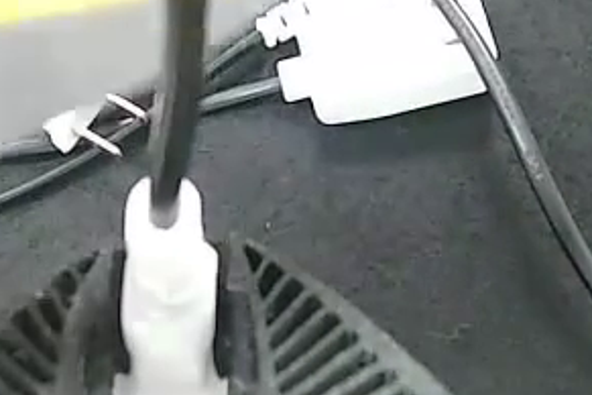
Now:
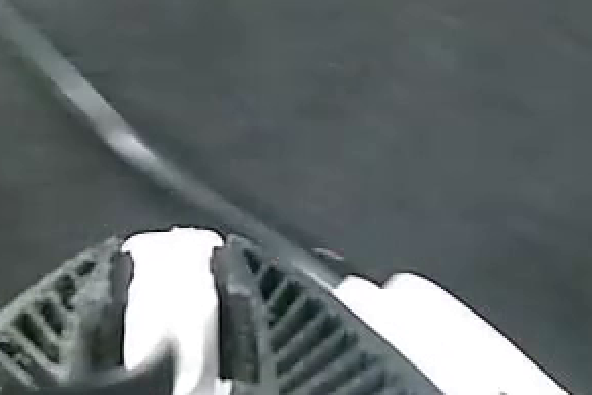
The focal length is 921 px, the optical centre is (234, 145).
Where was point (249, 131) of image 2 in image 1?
out of view
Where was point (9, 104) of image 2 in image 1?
[420, 158]
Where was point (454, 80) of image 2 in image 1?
out of view
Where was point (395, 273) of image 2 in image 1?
out of view
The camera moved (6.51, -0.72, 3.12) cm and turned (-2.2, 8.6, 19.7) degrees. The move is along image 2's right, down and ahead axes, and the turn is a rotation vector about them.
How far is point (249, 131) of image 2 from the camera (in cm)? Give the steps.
In image 1: out of view, so can't triangulate
Depth ≈ 22.0 cm
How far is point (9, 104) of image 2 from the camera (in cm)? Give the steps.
In image 1: (420, 158)
Lens distortion: small
With the camera's turn undone = (420, 158) rotated by (2.2, -8.6, -19.7) degrees = (270, 84)
Disparity in x = 270 − 9 = 261 px
Pixels from centre = 270 − 234 = 36 px
Depth = (focal length × move right − pixels from centre × move ahead) / disparity = (921 × 6.51 − 36 × 3.12) / 261 = (5995.71 − 112.32) / 261 = 5883.39 / 261 = 22.5 cm
